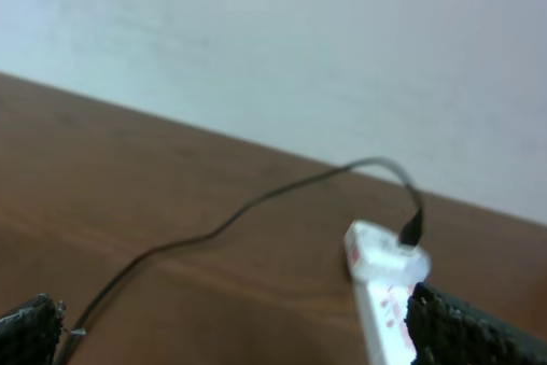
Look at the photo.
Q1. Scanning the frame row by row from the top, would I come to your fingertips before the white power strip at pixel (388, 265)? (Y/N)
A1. N.

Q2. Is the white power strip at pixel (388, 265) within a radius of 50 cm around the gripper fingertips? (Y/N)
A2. Y.

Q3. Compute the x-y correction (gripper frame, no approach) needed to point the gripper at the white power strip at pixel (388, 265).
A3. Right 15.2 cm, then down 12.5 cm.

